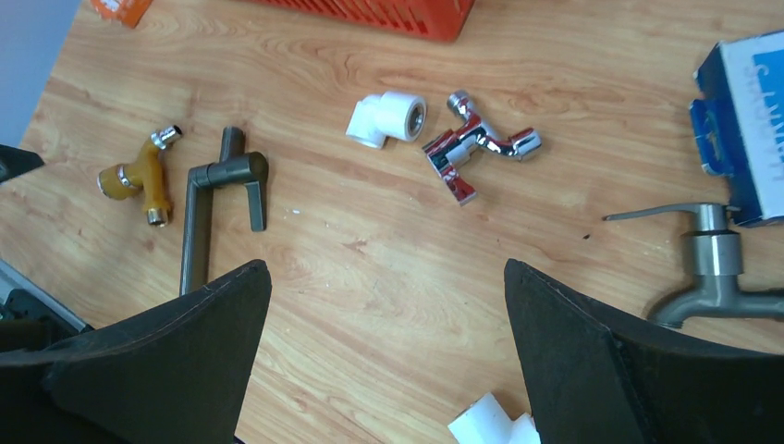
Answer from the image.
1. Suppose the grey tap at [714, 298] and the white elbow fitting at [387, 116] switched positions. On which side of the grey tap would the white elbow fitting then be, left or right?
right
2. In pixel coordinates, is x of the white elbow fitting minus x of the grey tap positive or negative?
negative
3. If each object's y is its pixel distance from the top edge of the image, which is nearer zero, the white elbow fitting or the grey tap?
the white elbow fitting
